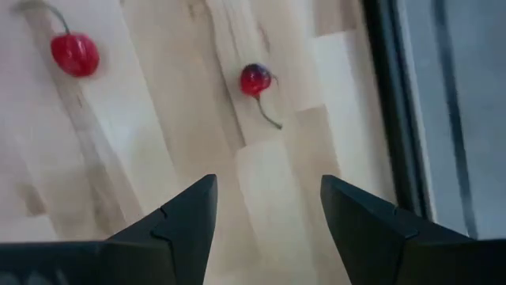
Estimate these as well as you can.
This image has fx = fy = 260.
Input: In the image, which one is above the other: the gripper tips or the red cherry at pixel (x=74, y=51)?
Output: The red cherry at pixel (x=74, y=51).
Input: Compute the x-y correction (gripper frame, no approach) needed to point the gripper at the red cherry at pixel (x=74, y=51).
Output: 11.5 centimeters left, 5.3 centimeters up.
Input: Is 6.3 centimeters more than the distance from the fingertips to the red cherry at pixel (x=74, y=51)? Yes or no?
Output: No.
